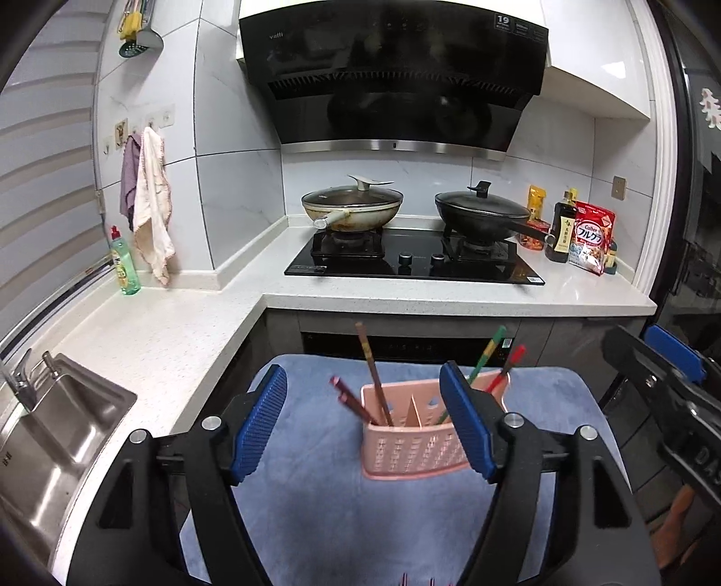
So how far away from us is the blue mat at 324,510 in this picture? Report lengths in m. Around 0.280 m
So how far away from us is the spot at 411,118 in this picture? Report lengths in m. Around 0.828 m
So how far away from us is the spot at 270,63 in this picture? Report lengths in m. Around 0.577 m
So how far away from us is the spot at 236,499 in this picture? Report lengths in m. Around 0.277 m
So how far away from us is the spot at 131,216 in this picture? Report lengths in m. Around 0.531 m
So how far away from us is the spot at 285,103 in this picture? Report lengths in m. Around 0.780 m
